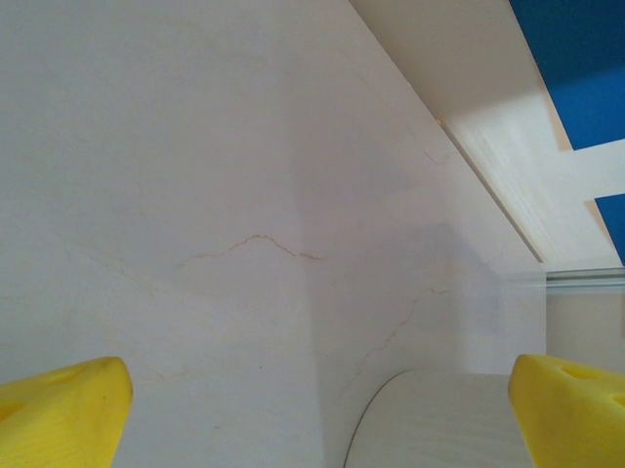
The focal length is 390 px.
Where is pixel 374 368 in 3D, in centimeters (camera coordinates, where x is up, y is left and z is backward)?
(-12.5, -5.7, -35.7)

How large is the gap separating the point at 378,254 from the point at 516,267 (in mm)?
415

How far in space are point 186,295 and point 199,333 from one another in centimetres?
2.6

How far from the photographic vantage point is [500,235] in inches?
25.24

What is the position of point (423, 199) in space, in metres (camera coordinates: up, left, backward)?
(0.041, -0.134, -0.467)

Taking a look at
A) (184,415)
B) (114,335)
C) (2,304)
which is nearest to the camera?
(2,304)

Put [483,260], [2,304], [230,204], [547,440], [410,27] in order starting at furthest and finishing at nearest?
1. [483,260]
2. [410,27]
3. [230,204]
4. [2,304]
5. [547,440]

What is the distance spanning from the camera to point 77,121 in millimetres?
206

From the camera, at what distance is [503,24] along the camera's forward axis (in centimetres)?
41.2

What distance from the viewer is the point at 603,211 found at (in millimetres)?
630

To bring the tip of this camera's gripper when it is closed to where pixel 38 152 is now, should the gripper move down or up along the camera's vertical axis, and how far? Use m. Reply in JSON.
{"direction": "up", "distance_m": 0.076}

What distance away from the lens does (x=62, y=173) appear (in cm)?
19.7

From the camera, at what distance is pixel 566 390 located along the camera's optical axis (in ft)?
0.241

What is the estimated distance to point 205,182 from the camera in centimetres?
25.7

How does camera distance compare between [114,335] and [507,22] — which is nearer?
[114,335]

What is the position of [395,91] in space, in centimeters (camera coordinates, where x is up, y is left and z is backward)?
(17.0, -9.7, -45.6)

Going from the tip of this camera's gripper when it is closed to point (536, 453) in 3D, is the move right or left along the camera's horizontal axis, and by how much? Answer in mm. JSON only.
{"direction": "right", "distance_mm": 48}

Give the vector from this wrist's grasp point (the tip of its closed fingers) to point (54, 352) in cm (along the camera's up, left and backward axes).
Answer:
(-2.3, 12.7, -9.1)

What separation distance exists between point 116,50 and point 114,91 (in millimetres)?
27

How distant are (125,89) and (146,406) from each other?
18.4 cm

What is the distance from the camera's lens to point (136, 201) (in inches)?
8.76

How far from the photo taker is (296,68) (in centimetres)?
33.8

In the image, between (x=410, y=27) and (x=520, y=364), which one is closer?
(x=520, y=364)

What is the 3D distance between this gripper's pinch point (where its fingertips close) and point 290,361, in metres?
0.203

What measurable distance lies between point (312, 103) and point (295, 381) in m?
0.236

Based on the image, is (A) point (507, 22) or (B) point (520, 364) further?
(A) point (507, 22)
